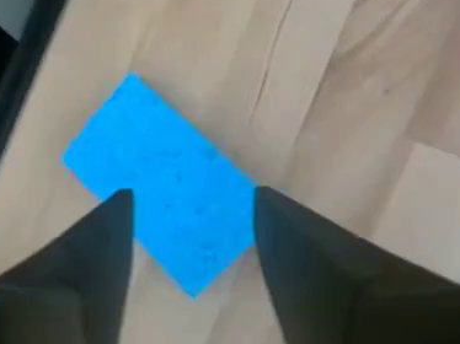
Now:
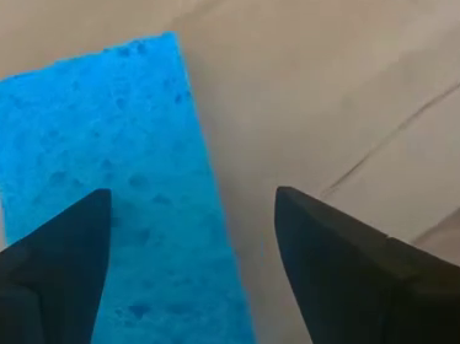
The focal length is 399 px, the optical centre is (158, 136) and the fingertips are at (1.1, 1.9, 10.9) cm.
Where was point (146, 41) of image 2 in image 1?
[125, 86]
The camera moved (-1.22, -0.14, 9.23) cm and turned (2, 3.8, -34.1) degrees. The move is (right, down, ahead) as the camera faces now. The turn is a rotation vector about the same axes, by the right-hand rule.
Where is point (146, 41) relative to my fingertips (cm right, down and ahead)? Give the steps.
In image 1: (125, 86)
Lens distortion: small
With the camera's turn undone = (125, 86) rotated by (-2, -3.8, 34.1) degrees = (130, 82)
Disparity in y = 82 − 41 = 41 px
Pixels from centre = 82 − 136 = -54 px
Depth = (focal length × move down − pixels from centre × move ahead) ÷ disparity = (399 × (-0.14) − (-54) × 9.23) ÷ 41 = (-55.86 − (-498.42)) ÷ 41 = 442.56 ÷ 41 = 10.8 cm
Right of the camera = (x − centre x) × depth ÷ focal length = (146 − 158) × 10.8 ÷ 399 = -0.3 cm
Down from the camera = (y − centre y) × depth ÷ focal length = (41 − 136) × 10.8 ÷ 399 = -2.6 cm
Offset = (right, down, depth) − fingertips = (-0.3, -2.6, 10.8) − (1.1, 1.9, 10.9) = (-1.4, -4.5, -0.1) cm
Is that point where the fingertips would close? no
